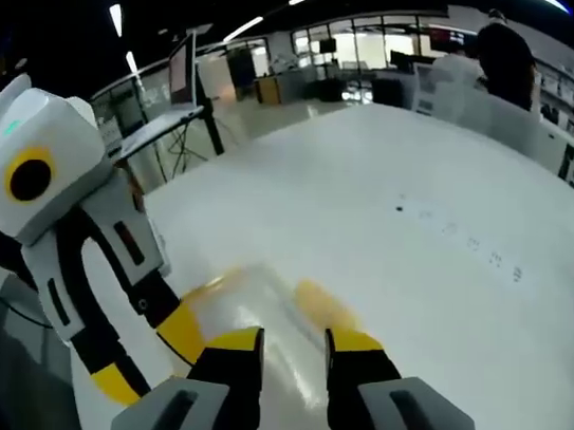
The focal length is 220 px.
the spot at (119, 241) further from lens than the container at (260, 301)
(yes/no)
no
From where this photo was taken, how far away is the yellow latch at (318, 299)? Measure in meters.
0.220 m
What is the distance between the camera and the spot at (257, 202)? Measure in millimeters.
383 mm
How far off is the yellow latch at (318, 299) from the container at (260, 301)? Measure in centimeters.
6.3 cm
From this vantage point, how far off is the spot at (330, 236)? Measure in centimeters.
28.8 cm
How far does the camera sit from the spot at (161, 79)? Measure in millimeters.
3896 mm
